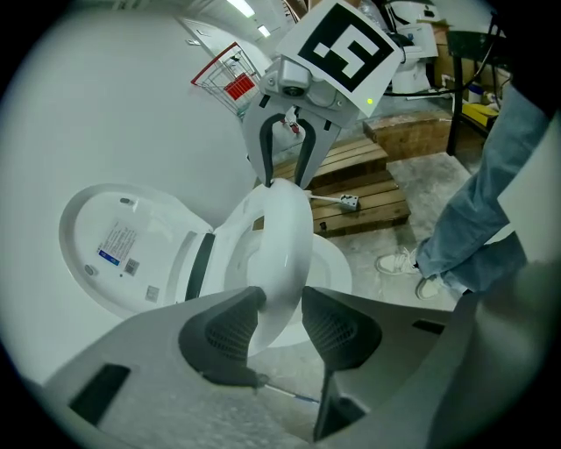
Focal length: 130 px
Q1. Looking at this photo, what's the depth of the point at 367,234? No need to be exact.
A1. Approx. 0.66 m

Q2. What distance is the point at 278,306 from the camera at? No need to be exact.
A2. Approx. 0.10 m

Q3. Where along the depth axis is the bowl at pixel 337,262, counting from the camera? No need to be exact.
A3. Approx. 0.31 m

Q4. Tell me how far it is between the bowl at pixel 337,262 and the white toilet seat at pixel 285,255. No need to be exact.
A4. Approx. 0.26 m

